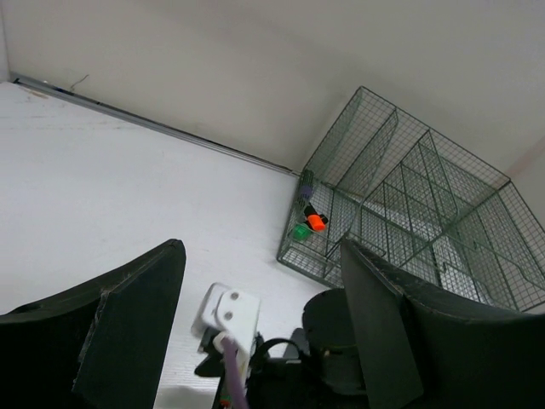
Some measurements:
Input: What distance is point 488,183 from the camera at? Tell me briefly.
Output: From the viewpoint of this photo, point 488,183 is 0.904 m away.
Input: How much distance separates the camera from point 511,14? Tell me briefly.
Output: The camera is separated from point 511,14 by 0.612 m.
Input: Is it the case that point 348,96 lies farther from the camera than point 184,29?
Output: Yep
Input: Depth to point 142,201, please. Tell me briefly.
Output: Along the camera's viewing axis, point 142,201 is 0.547 m out.
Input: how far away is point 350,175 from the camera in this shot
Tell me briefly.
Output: Point 350,175 has a depth from the camera of 0.820 m.
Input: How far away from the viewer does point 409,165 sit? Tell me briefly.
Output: The distance between the lens and point 409,165 is 0.790 m.
